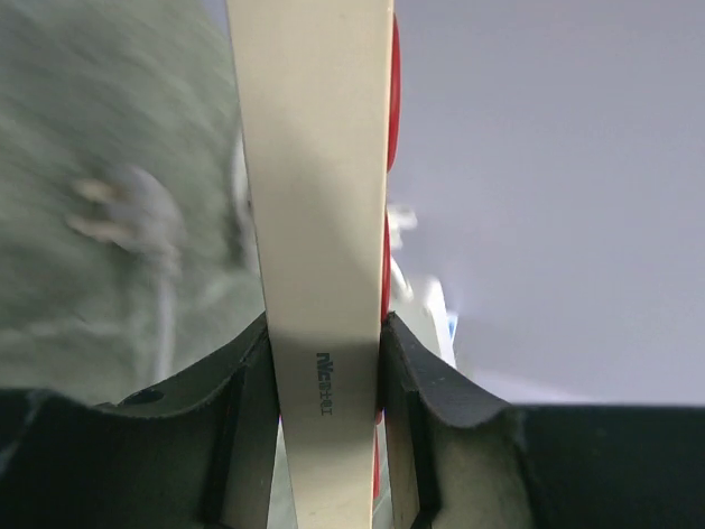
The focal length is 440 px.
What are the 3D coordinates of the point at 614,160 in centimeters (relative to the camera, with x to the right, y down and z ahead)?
(13.8, -5.4, 22.8)

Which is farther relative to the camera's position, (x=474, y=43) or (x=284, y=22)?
(x=474, y=43)

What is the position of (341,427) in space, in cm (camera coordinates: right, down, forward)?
(-0.3, 4.9, 13.1)

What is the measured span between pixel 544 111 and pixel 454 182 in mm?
89

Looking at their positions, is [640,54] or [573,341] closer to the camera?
[640,54]

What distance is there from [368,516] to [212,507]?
0.107 m

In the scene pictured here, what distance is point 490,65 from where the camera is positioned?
197 mm

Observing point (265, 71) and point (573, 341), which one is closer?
point (265, 71)

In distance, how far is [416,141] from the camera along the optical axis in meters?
0.267

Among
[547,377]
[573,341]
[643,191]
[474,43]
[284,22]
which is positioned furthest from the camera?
[547,377]

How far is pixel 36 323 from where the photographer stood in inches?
6.64

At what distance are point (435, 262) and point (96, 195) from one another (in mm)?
325

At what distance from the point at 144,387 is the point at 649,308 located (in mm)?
404

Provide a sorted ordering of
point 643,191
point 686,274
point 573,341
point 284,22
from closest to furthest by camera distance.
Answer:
point 284,22 < point 643,191 < point 686,274 < point 573,341

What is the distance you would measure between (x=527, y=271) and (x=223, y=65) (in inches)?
11.79

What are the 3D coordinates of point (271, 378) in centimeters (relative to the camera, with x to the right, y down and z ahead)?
(-2.1, 3.0, 11.4)

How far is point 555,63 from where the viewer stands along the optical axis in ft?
0.609

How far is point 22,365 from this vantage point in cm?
16.7

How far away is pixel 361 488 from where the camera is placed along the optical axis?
15.0cm

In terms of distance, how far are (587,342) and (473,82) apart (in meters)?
0.427

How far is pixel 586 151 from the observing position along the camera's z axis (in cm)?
22.8

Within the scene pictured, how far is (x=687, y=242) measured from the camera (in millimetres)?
274

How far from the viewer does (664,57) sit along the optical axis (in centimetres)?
16.8
